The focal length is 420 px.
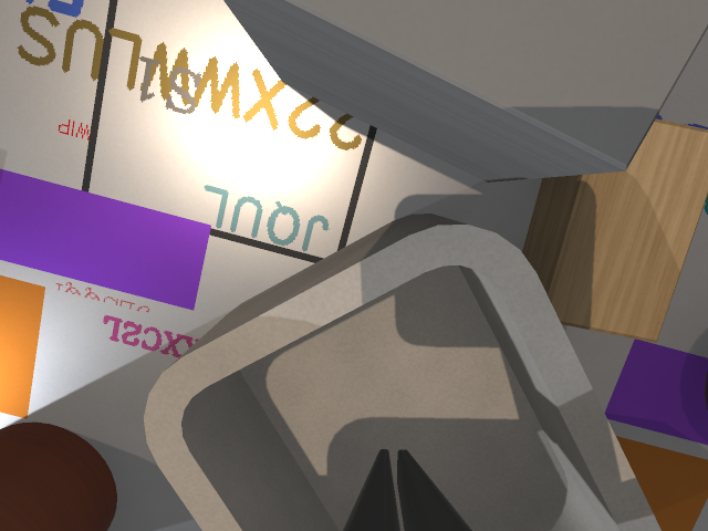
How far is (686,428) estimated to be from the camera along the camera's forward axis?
0.12 metres

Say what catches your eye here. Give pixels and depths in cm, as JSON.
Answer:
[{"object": "block", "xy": [621, 235], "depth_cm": 8.9}, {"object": "tray", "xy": [394, 395], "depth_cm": 11.6}]

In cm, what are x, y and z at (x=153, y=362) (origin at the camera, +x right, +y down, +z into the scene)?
(-5.8, 2.8, 11.9)

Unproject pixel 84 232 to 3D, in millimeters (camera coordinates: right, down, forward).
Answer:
(-73, -9, 113)

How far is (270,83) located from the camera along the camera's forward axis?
0.346 feet

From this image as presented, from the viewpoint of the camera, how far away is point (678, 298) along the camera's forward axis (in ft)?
0.37

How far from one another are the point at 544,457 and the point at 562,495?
13mm

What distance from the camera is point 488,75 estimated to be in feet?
0.16

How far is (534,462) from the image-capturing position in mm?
119

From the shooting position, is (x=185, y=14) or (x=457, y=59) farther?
(x=185, y=14)

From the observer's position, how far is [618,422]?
0.392 ft

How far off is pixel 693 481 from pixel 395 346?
0.321 ft

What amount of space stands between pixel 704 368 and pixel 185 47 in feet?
0.54

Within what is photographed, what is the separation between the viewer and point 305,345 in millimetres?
114

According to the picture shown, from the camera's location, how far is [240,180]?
0.11 meters

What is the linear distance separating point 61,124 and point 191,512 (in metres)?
0.10

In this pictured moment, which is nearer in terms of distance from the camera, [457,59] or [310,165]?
[457,59]
